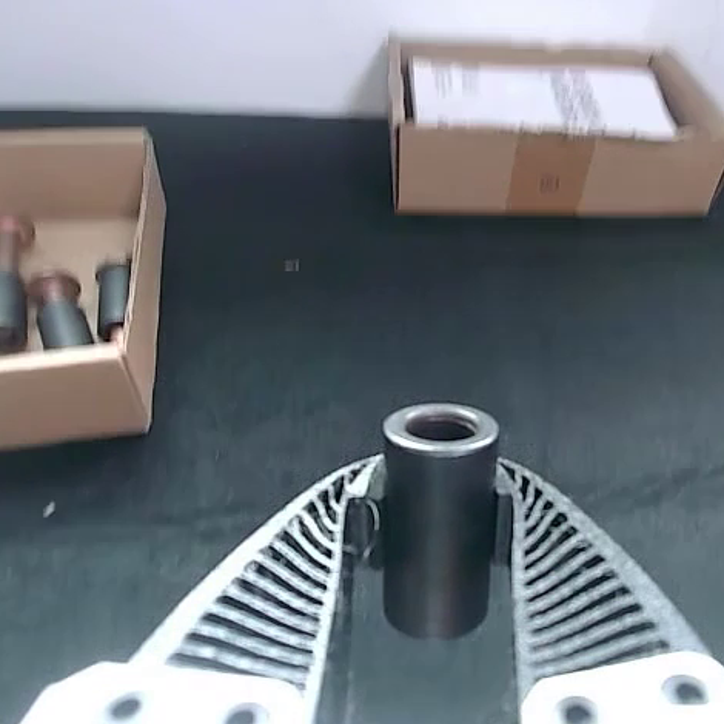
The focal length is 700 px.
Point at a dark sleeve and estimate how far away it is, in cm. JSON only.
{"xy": [438, 532], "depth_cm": 12.0}
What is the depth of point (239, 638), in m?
0.087
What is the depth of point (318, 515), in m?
0.116
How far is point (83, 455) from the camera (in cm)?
26.5
